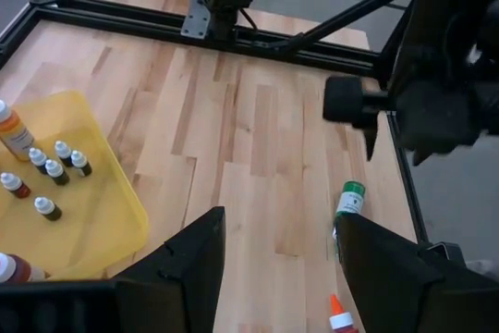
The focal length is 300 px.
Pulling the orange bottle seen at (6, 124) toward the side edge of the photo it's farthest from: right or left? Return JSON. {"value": "right"}
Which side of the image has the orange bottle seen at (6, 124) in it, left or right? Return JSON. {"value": "left"}
